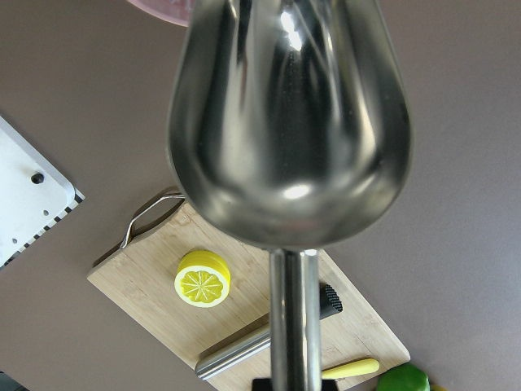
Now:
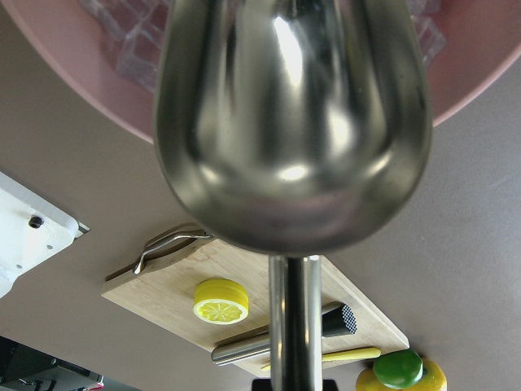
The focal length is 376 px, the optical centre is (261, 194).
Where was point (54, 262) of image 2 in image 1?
[47, 242]
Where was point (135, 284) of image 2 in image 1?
[120, 261]
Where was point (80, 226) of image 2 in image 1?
[76, 194]
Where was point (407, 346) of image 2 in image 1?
[408, 357]
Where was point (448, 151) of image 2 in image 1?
hidden
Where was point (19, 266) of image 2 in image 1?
[14, 241]
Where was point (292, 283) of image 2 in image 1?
moved
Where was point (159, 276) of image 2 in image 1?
[143, 248]
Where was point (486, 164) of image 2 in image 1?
[431, 106]
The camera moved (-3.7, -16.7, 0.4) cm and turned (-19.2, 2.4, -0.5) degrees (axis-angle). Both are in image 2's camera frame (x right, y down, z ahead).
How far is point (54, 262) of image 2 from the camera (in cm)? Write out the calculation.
Same point in image 1: (47, 242)
Lens distortion: small
Without the rotation = (47, 242) rotated by (19.2, -2.4, 0.5) degrees = (22, 112)
Shift in y = 112 - 262 = -150 px
Pixels from centre = 112 - 194 = -82 px
Depth = (focal length * move down - pixels from centre * move ahead) / shift = (376 * (-16.7) - (-82) * 0.4) / (-150) = (-6279.2 - (-32.8)) / (-150) = -6246.4 / (-150) = 41.6 cm
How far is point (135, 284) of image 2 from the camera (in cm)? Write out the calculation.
Same point in image 1: (120, 261)
Lens distortion: small
Without the rotation = (120, 261) rotated by (19.2, -2.4, 0.5) degrees = (102, 133)
Shift in y = 133 - 284 = -151 px
Pixels from centre = 133 - 194 = -61 px
Depth = (focal length * move down - pixels from centre * move ahead) / shift = (376 * (-16.7) - (-61) * 0.4) / (-151) = (-6279.2 - (-24.4)) / (-151) = -6254.8 / (-151) = 41.4 cm
